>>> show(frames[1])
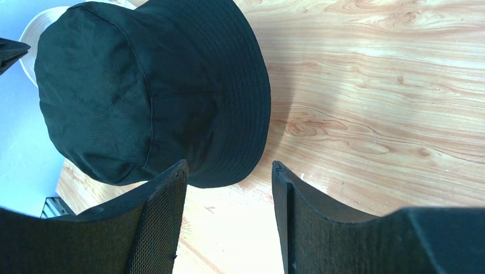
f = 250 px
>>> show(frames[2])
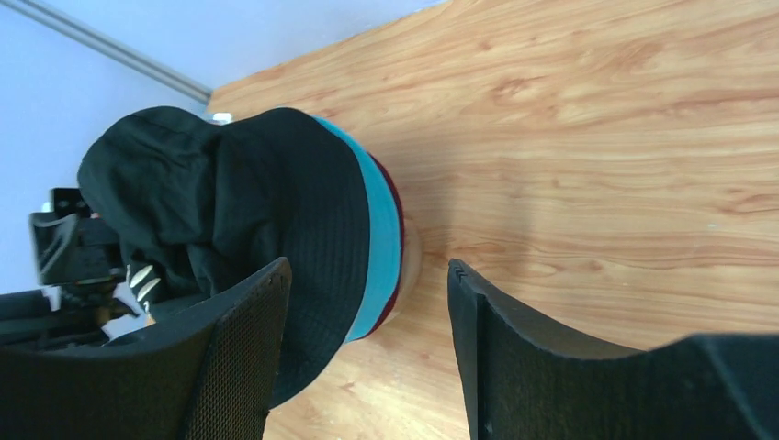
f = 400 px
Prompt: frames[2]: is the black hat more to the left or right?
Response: left

